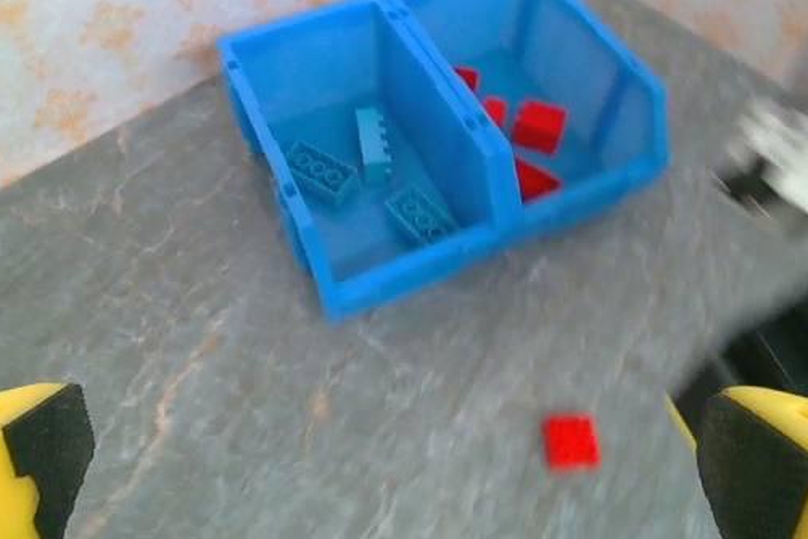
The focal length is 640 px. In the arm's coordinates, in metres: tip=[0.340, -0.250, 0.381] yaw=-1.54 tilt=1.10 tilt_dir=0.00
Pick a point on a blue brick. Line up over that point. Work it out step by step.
Blue brick: pixel (422, 222)
Where the gripper would land: below the image
Error right in the image ≈ 0.037 m
Error up in the image ≈ 0.262 m
Image right, in the arm's axes = (cos(yaw), sin(yaw)) = (cos(-1.54), sin(-1.54)) = (0.031, -1.000)
Image up, in the arm's axes = (-sin(yaw), cos(yaw)) = (1.000, 0.031)
Move = error right · image right + error up · image up = 0.037 · (0.031, -1.000) + 0.262 · (1.000, 0.031) = (0.263, -0.029) m
Goal = tip + move = (0.340, -0.250) + (0.263, -0.029) = (0.603, -0.279) m
Distance to move = √(0.263² + (-0.029)²) = 0.265 m
Lined up already (within 0.02 m)? 0.265 ≥ 0.02, so no
